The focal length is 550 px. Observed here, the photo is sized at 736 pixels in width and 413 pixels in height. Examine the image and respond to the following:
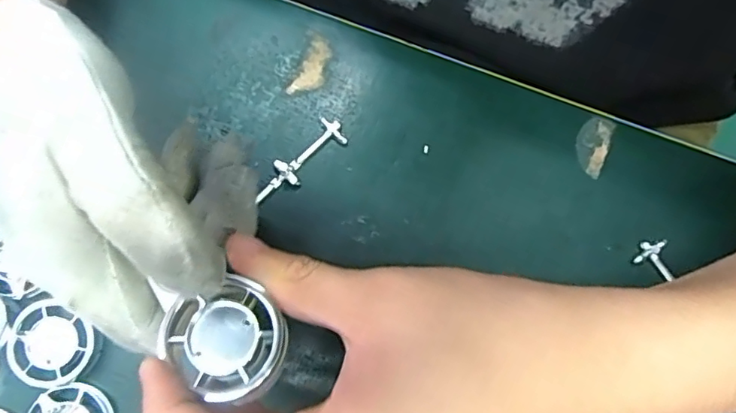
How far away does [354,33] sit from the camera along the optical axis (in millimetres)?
288

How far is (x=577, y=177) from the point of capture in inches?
10.94

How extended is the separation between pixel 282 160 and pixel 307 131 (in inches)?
0.78

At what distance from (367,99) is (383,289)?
14.0cm

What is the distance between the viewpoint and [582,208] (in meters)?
0.273

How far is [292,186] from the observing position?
267 millimetres

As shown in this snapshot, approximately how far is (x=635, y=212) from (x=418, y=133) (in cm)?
11.2

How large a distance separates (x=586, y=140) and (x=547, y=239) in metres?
0.057

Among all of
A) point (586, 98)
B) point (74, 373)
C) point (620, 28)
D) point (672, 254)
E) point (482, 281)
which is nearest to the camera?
point (482, 281)

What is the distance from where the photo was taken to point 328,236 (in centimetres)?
26.2

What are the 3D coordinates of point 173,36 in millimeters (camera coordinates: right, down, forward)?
(-102, -89, 287)

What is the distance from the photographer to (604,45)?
14.60 inches

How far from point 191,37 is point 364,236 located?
0.460 feet

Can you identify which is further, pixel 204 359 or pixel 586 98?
pixel 586 98

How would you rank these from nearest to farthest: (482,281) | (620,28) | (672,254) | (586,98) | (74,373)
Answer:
1. (482,281)
2. (74,373)
3. (672,254)
4. (620,28)
5. (586,98)

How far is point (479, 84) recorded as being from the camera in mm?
286

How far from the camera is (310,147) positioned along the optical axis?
0.272 meters

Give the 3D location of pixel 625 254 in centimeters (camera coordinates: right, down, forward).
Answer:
(12.3, 2.3, 26.9)

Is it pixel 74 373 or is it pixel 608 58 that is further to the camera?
pixel 608 58

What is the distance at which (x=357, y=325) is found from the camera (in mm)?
158

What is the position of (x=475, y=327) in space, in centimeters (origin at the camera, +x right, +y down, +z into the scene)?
(2.9, 3.3, 15.1)

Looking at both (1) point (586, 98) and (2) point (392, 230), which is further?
(1) point (586, 98)
